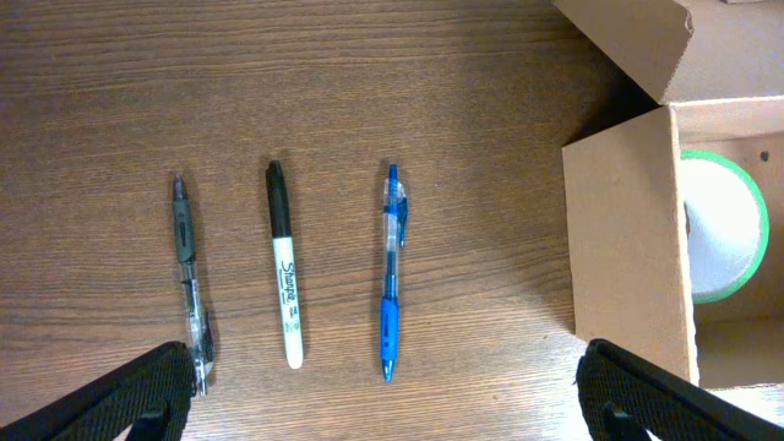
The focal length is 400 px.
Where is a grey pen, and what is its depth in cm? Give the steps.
Position in the image: (202, 348)
Opposite edges: (180, 175), (206, 393)
Size in pixels = sqrt((206 - 180)^2 + (393 - 175)^2) = 220 px
Physical size: about 14.6 cm
Distance = focal length * physical size / size in pixels = 400 * 14.6 / 220 = 26.5 cm
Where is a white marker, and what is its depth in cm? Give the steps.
Position in the image: (276, 184)
Opposite edges: (274, 161), (296, 368)
Size in pixels = sqrt((296 - 274)^2 + (368 - 161)^2) = 208 px
Physical size: about 13.7 cm
Distance = focal length * physical size / size in pixels = 400 * 13.7 / 208 = 26.3 cm
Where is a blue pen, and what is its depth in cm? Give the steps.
Position in the image: (396, 201)
Opposite edges: (390, 381), (396, 173)
Size in pixels = sqrt((396 - 390)^2 + (381 - 173)^2) = 208 px
Physical size: about 13.9 cm
Distance = focal length * physical size / size in pixels = 400 * 13.9 / 208 = 26.7 cm
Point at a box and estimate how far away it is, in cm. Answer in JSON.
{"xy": [698, 48], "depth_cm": 18.1}
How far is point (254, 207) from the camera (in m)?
0.268
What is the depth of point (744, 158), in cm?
28.3
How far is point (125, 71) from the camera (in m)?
0.266
